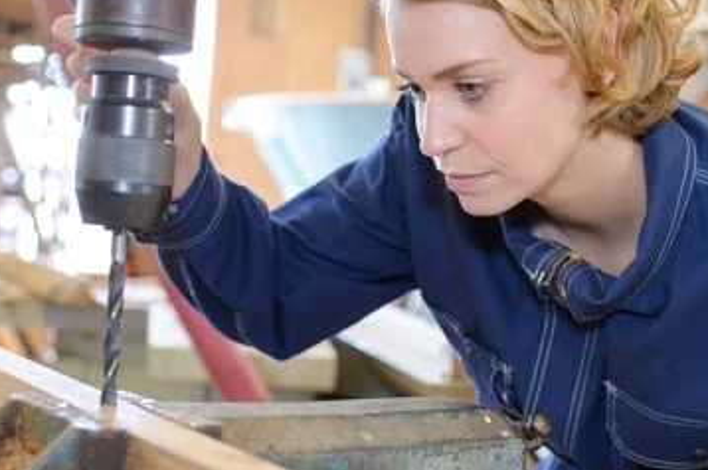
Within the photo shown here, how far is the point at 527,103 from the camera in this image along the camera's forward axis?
3.15 ft

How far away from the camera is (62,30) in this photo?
0.94 m

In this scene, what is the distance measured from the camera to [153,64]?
642 mm

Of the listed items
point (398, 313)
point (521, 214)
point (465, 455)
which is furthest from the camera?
point (398, 313)

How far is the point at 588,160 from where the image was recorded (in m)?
1.05

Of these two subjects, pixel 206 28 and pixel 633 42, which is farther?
pixel 206 28

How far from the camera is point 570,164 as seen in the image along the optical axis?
1.05 m

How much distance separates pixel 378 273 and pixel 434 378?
0.64 m

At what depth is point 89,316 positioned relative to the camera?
2.12 meters

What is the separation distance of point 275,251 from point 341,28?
21.5ft

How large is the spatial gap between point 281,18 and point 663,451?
254 inches

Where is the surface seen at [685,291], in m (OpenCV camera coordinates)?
(0.30, 0.05, 0.97)

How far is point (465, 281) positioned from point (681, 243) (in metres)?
0.25

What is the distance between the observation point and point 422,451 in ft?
2.40

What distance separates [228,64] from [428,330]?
16.2ft

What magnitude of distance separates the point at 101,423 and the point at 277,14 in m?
6.73

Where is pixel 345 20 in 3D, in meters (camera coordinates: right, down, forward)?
(-0.06, -1.51, 7.59)

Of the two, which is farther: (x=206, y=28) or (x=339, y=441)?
(x=206, y=28)

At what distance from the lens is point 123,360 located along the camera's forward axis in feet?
6.66

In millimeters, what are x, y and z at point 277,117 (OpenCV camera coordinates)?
(-288, -447, 4108)

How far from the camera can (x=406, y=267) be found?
1.27 metres

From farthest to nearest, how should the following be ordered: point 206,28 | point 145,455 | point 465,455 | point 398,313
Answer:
1. point 206,28
2. point 398,313
3. point 465,455
4. point 145,455

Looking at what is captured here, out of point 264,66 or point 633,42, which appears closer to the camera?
point 633,42
